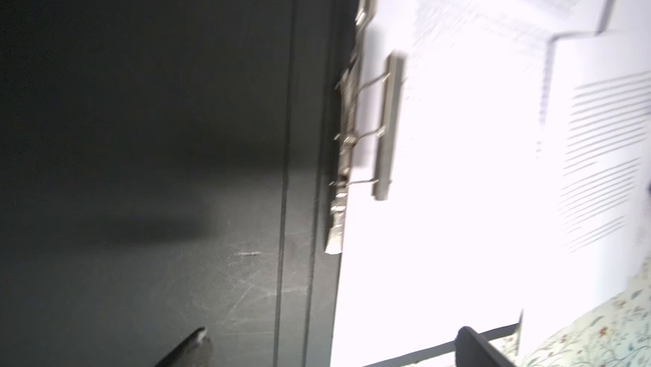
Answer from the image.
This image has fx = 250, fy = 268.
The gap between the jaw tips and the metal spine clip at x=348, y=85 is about 12 cm.
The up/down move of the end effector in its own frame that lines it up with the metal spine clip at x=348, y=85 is 8 cm up.
